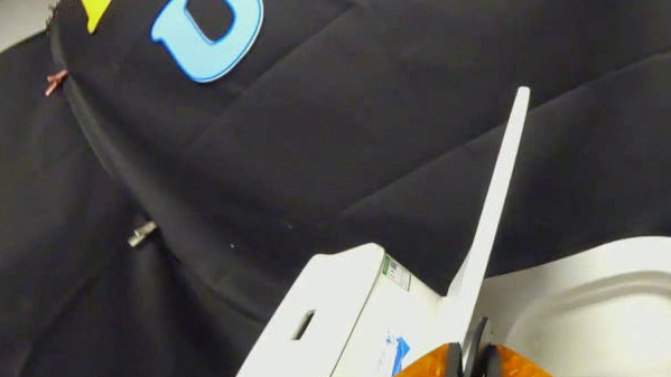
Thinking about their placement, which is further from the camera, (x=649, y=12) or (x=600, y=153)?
(x=600, y=153)

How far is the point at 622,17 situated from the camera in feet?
1.363

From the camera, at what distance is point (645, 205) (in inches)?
21.62

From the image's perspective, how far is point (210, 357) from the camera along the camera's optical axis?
1.057m

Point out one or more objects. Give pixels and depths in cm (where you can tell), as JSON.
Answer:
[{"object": "bowl", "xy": [625, 339]}, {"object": "white tank", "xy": [328, 333], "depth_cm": 42.6}]

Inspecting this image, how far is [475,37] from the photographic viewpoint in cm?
55.1

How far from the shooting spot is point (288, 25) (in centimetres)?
68.1

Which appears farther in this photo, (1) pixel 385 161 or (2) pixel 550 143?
(1) pixel 385 161

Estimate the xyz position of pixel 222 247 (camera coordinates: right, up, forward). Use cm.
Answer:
(-37.1, -20.2, 112.2)

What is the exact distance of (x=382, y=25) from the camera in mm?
608

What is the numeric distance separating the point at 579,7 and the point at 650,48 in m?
0.156

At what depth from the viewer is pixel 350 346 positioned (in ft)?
1.349

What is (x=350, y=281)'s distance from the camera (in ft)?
1.689

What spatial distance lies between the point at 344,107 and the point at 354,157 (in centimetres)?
12.1

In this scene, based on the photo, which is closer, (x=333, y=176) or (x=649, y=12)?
(x=649, y=12)

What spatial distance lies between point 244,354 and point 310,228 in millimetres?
634

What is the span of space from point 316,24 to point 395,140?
31.5cm

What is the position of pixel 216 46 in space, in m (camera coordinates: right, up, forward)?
(-0.306, 0.364, 0.771)
